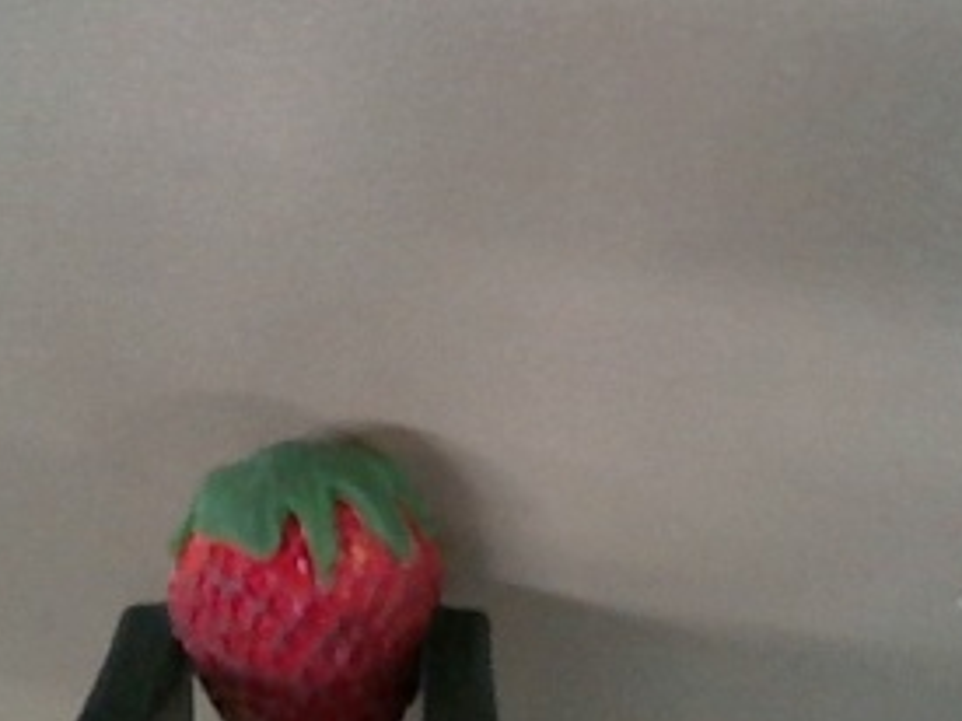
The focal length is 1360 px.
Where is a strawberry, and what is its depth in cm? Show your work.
Position in the image: (302, 596)
Opposite edges: (205, 682), (440, 557)
Span in pixels = √((440 − 205)² + (682 − 557)²) = 266 px
Actual span ≈ 2.8 cm
Distance from the camera = focal length × actual span ÷ span in pixels = 1360 × 2.8 ÷ 266 = 14.3 cm
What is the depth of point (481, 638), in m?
0.149
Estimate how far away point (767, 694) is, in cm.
16.0
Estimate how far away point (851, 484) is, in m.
0.151
